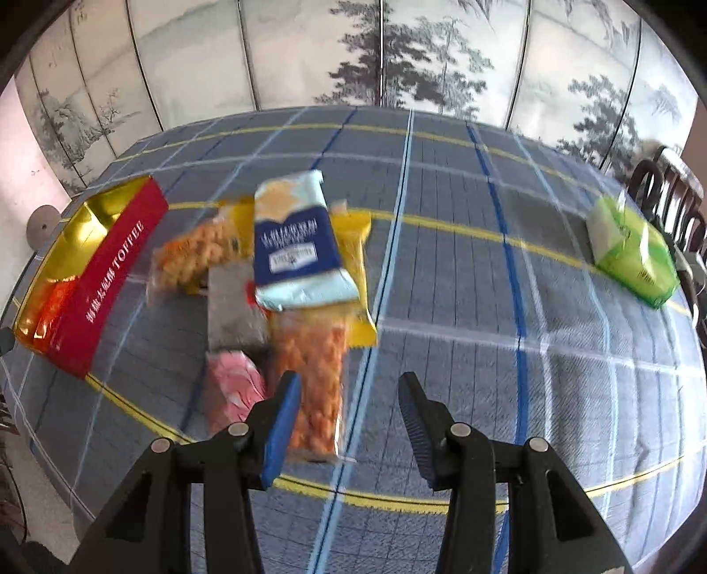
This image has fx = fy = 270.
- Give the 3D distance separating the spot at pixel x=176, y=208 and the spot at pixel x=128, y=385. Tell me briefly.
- Close to 21.5 cm.
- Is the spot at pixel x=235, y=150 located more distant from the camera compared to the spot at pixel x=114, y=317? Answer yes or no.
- yes
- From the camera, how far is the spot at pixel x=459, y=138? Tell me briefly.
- I'd say 33.9 cm.
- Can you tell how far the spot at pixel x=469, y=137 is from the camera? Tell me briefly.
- Close to 34.5 cm.
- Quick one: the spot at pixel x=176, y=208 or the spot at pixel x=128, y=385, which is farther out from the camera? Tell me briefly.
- The spot at pixel x=176, y=208 lies farther out.
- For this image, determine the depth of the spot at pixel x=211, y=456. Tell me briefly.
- It's 6.1 cm away.
